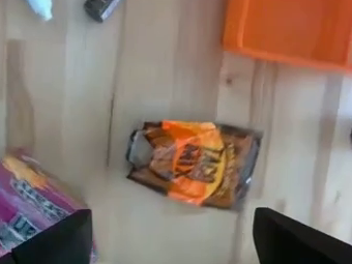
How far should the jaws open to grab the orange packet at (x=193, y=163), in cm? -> 7.1 centimetres
